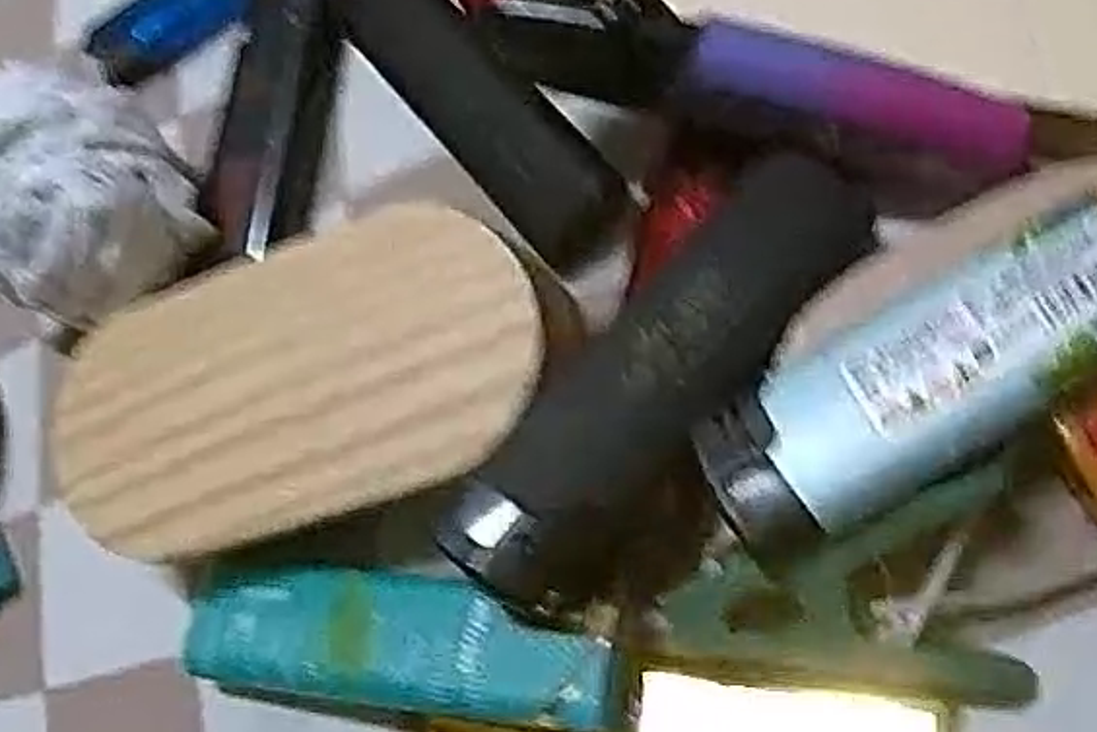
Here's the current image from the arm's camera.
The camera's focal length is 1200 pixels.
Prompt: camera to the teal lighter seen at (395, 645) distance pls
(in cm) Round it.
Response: roughly 18 centimetres

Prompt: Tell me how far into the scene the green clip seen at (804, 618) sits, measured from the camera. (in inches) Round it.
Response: roughly 7 inches

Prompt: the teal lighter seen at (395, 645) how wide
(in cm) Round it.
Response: roughly 2 centimetres

